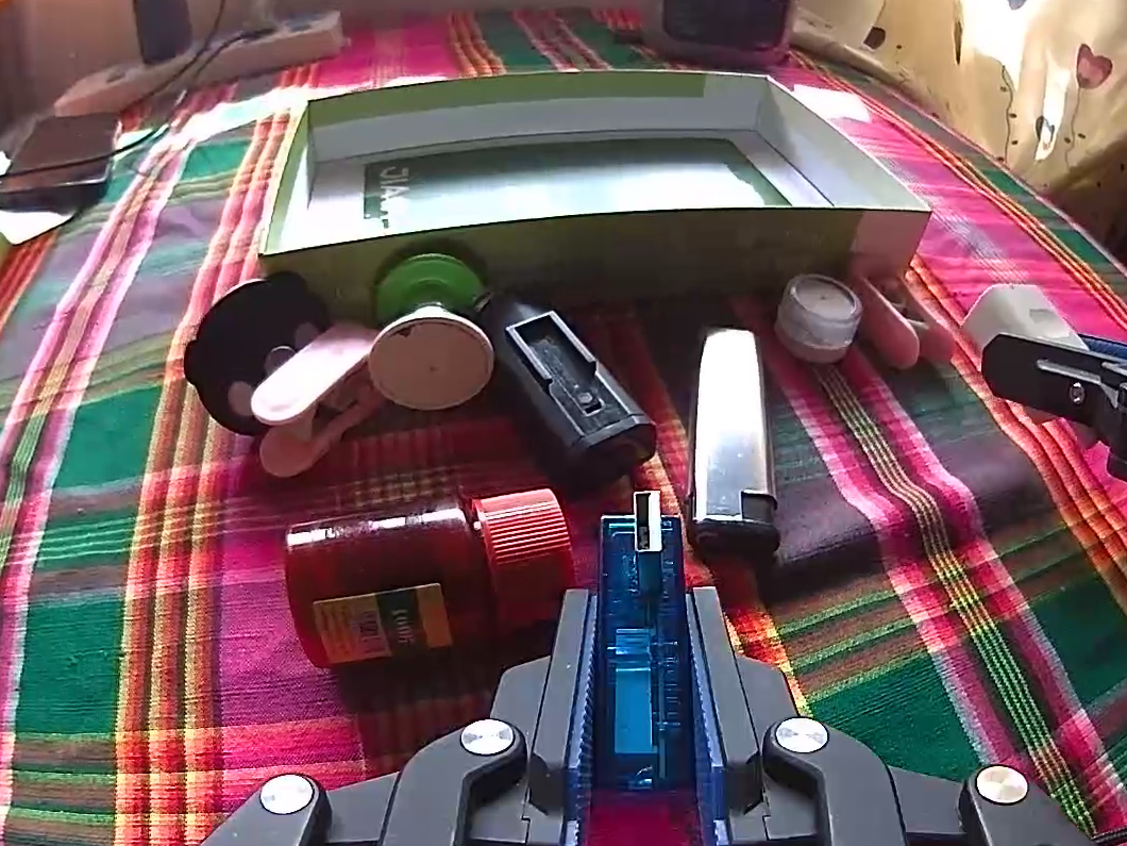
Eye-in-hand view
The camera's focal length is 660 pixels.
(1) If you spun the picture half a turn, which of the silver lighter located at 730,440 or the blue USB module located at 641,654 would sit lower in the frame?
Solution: The silver lighter.
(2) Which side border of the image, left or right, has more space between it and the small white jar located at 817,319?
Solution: Left.
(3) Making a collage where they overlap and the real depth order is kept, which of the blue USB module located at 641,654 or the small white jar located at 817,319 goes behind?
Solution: The small white jar.
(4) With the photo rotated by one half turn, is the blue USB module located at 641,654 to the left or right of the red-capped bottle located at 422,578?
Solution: Left.
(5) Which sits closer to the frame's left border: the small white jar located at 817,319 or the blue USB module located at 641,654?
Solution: The blue USB module.
